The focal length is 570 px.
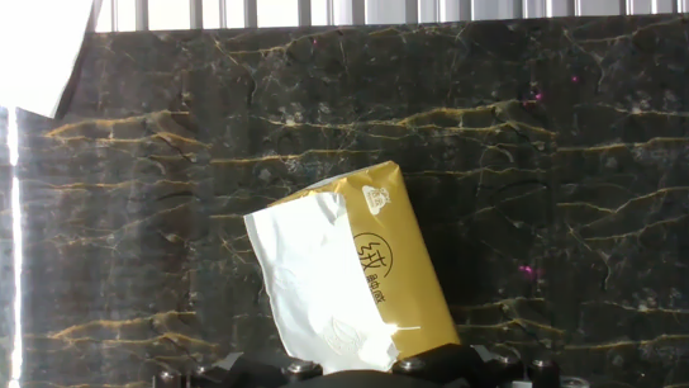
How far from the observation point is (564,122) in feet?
1.366

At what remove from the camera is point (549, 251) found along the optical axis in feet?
1.367

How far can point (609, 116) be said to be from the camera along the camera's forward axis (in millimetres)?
416

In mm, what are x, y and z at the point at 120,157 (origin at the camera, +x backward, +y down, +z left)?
(-423, -26, 162)

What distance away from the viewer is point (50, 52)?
0.424 metres

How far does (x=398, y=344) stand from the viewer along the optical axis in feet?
1.182

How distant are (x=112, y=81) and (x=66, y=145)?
56mm

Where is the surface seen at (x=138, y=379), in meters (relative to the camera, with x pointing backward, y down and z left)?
(-0.423, 0.134, 0.149)

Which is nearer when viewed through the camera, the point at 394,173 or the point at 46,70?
the point at 394,173

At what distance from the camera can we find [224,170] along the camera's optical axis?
0.422 metres

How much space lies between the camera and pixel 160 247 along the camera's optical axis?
422mm

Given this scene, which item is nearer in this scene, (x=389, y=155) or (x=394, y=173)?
(x=394, y=173)

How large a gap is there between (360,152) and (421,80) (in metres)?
0.069

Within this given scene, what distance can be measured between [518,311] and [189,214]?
0.824 ft

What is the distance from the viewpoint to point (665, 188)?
0.415m

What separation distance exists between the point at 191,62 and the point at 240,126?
5.7 cm

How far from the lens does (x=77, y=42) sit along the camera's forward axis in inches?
16.66

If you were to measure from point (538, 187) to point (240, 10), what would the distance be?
0.835 feet

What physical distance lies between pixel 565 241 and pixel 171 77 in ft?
1.023

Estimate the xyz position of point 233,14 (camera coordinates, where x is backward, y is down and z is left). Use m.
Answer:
(-0.423, -0.131, 0.081)
